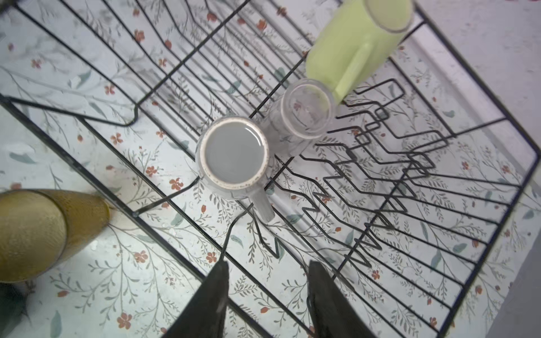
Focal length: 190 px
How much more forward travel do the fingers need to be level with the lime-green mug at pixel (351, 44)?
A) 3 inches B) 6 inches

B)

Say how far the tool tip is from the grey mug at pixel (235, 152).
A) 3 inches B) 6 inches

A)

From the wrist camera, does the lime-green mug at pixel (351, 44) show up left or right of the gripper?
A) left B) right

B)

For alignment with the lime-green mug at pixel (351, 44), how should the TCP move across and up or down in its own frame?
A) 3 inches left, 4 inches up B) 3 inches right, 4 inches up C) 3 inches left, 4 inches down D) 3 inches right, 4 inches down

B)

